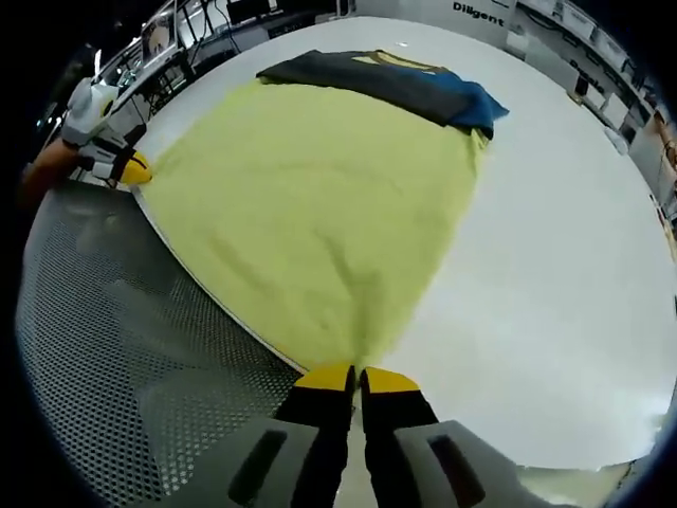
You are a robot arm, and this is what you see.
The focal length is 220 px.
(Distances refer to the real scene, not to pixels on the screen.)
spatial distance the point at (278,119) to the point at (436,146):
16.6 cm.
estimated depth of the point at (436,146):
17.0 cm.
camera-to-point at (334,304) distance:
13.1 cm.
the point at (308,120) camera range:
19.1 cm.
the point at (278,119) depth value:
19.6 cm.
depth order the point at (536,218) vs the point at (322,129) - farther:
The point at (322,129).
